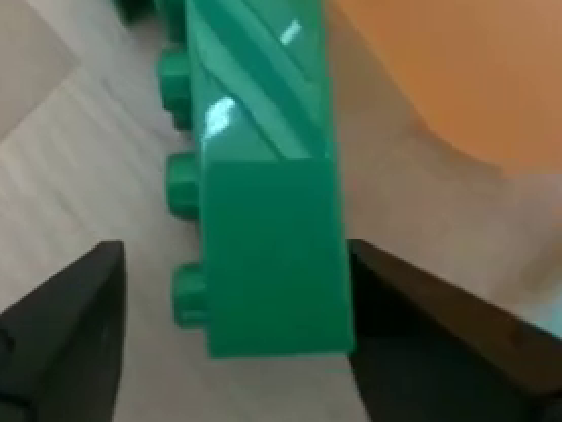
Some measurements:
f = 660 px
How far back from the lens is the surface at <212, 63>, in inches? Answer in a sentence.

Relative to the camera, the surface at <212, 63> sits at a depth of 3.2 in.

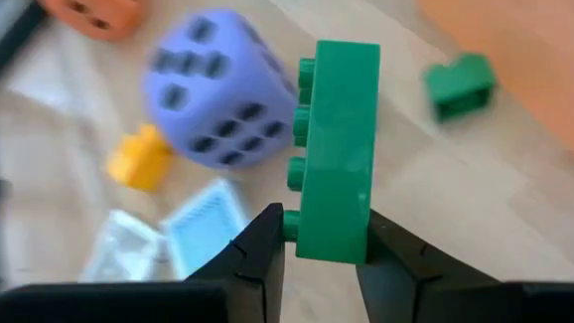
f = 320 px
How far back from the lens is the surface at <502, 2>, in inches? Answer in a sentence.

Relative to the camera, the surface at <502, 2> sits at a depth of 7.8 in.

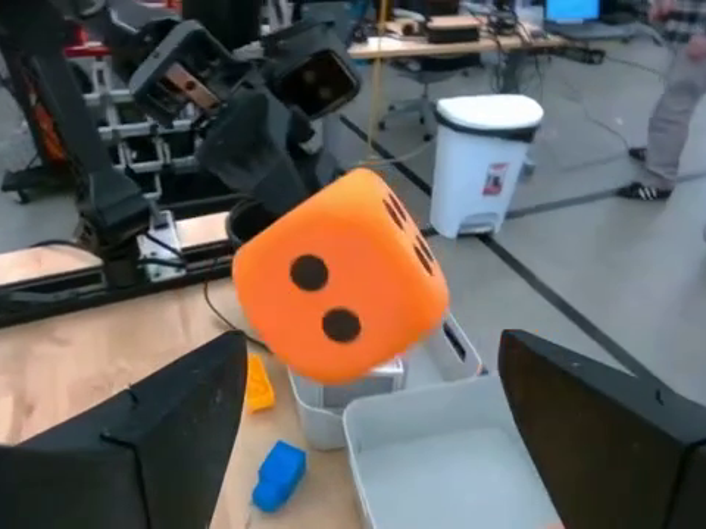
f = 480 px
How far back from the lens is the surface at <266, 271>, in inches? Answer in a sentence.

Relative to the camera, the surface at <266, 271> sits at a depth of 8.3 in.

